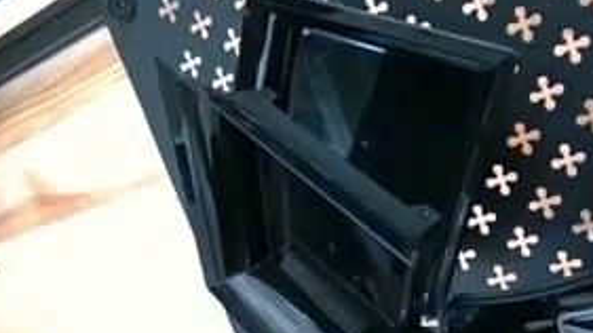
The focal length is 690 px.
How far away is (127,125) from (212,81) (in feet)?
0.789

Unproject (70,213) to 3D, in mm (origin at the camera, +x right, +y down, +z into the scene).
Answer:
(-149, 32, 465)

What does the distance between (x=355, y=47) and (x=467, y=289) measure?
6.6 centimetres

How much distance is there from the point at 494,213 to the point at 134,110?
0.968 feet

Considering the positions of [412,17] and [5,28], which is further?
[5,28]

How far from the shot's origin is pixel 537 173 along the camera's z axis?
6.10 inches

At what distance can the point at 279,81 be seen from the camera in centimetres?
17.2

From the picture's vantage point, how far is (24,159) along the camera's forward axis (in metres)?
0.474

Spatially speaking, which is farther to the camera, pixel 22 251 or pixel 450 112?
pixel 22 251

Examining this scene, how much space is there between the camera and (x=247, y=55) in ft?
0.555

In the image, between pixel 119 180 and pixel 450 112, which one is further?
pixel 119 180

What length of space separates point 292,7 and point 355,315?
75 millimetres

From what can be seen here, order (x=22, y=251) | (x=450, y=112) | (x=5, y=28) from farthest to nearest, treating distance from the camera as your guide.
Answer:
1. (x=22, y=251)
2. (x=5, y=28)
3. (x=450, y=112)

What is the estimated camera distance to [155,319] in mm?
450

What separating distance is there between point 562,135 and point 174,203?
299 mm

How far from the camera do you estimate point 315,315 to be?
121 mm

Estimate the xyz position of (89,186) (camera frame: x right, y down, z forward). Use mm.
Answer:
(-132, 14, 450)

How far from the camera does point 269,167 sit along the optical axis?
0.127 m

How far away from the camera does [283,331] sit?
4.90 inches

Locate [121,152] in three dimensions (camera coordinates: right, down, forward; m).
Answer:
(-0.106, -0.008, 0.429)

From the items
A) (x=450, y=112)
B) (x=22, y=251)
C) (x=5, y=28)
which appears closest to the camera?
(x=450, y=112)

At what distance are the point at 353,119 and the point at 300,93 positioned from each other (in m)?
0.016

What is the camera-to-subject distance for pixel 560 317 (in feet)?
0.491
